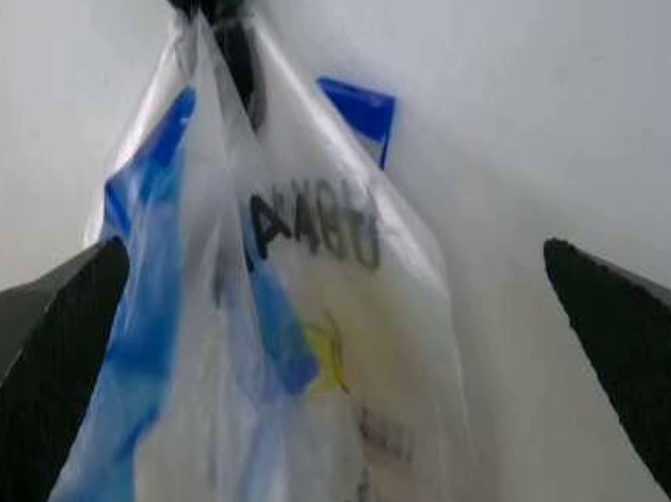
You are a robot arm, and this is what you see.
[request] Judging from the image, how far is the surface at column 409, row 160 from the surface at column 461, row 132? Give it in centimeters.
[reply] Approximately 4.0 cm
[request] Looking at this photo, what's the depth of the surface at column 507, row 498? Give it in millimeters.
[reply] Approximately 476 mm
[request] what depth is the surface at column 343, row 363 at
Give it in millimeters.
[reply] Approximately 401 mm
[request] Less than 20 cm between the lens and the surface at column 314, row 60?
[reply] No
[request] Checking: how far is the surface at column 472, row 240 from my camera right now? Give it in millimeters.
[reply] Approximately 393 mm
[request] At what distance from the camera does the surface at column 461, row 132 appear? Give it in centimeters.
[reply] Approximately 36.6 cm
